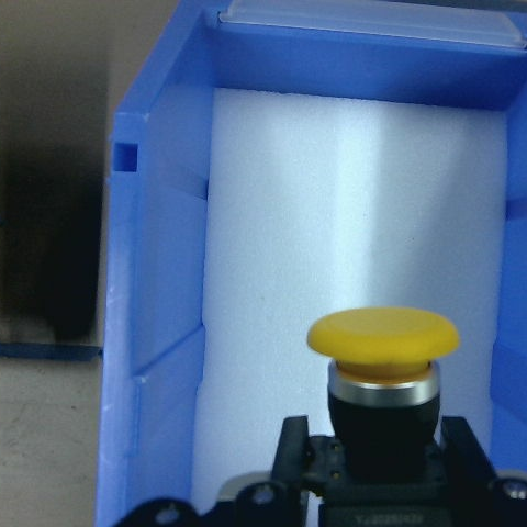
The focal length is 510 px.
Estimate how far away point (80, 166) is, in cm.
31.9
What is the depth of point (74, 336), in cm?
32.3
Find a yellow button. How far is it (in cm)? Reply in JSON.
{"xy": [384, 345], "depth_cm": 13.9}
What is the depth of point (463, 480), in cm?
12.4
